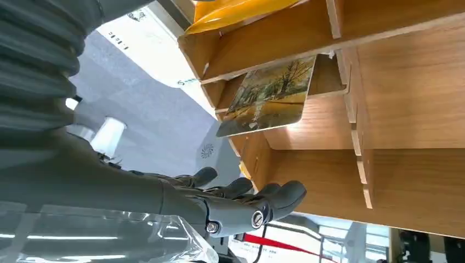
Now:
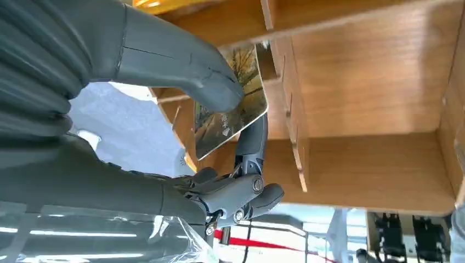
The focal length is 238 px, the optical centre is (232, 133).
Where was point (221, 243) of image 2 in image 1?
[236, 238]
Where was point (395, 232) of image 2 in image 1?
[422, 247]
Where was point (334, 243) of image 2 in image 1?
[351, 250]
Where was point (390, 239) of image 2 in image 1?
[416, 253]
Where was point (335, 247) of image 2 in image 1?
[352, 255]
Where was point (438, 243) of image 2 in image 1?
out of view
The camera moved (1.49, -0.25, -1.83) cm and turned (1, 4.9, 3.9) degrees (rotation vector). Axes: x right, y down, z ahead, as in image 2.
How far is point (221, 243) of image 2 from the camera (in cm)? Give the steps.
Match in image 1: (236, 238)
Lens distortion: small
Corrected for the turn = (236, 238) rotated by (-1, -4.9, -3.9) degrees = (223, 243)
Shift in x = 223 − 221 = 2 px, too small to triangulate
Depth ≈ 140.5 cm
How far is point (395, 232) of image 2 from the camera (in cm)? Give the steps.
Match in image 1: (422, 247)
Lens distortion: small
Corrected for the turn = (422, 247) rotated by (-1, -4.9, -3.9) degrees = (399, 233)
Shift in x = 399 − 395 = 4 px, too small to triangulate
Depth ≈ 155.7 cm
